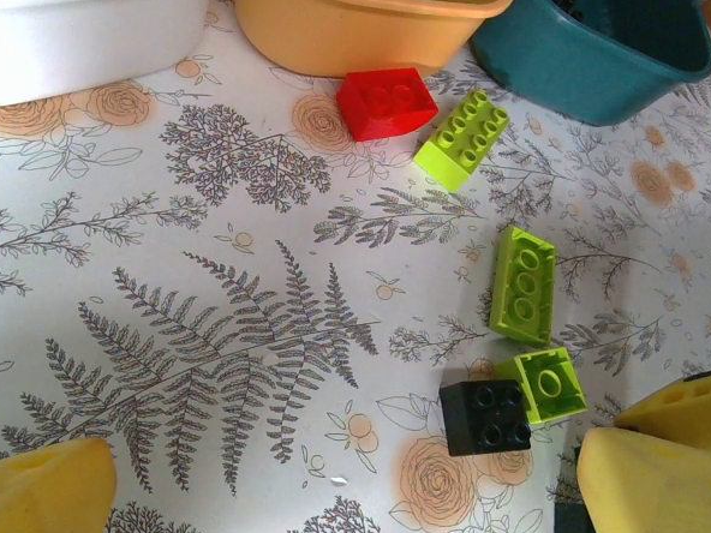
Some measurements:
Judged from the camera's view, is the sentence 'the lime square brick at <544, 372> is not on the gripper's right' true or false?

false

If the lime square brick at <544, 372> were removed, would the number of items to the right of the gripper, from the camera's view, go down?

yes

Which side edge of the image is the dark teal tub at <598, 69> not close to, right or left?

left

